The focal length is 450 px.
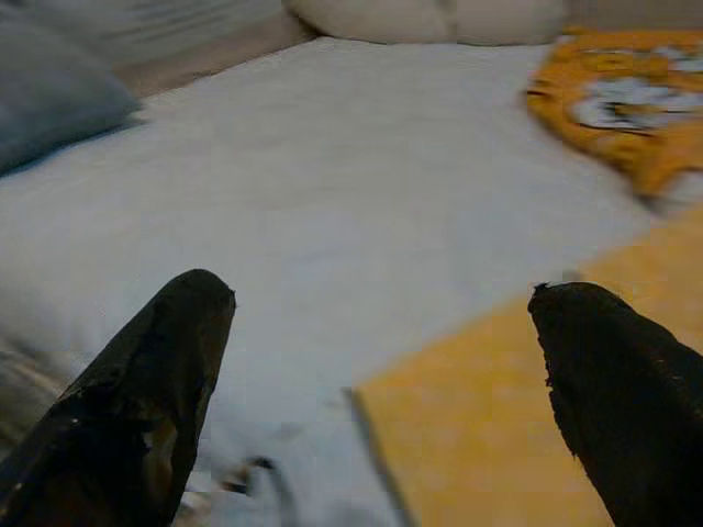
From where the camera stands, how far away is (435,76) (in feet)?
3.03

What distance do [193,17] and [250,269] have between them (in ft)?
2.88

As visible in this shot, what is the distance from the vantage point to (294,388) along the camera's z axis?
333 millimetres

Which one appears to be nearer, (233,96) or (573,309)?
(573,309)

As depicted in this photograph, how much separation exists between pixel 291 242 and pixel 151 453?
0.42 meters

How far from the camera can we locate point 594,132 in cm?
57.3

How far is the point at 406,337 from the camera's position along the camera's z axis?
0.36 metres

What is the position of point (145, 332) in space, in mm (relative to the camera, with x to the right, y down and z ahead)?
(-33, 11, 72)

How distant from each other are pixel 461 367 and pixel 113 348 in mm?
267

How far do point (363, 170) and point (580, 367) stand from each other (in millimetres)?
540

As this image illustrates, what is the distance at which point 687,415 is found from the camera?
0.199ft

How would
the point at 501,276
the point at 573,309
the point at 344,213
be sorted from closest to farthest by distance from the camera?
the point at 573,309 < the point at 501,276 < the point at 344,213

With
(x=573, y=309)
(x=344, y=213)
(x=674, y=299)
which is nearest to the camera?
(x=573, y=309)

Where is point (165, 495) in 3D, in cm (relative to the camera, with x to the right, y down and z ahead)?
(-2.7, 3.5, 6.7)

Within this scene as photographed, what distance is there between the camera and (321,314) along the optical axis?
1.283ft

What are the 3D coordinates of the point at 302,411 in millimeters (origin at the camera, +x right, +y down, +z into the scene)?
(-33, 104, 315)

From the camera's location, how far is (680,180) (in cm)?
44.4

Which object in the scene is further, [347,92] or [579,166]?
[347,92]

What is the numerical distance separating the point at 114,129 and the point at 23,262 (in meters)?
0.39

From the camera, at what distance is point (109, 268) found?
47.7cm

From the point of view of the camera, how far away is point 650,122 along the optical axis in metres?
0.53

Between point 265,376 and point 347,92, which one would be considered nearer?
point 265,376

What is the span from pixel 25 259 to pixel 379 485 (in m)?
0.47
